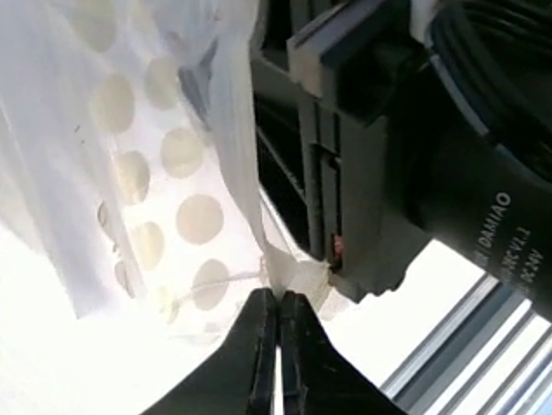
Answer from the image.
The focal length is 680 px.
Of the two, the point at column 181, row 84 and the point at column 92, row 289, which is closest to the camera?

point at column 181, row 84

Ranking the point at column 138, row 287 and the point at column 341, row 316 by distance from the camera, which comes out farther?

point at column 341, row 316

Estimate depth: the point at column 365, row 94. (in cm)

11.4

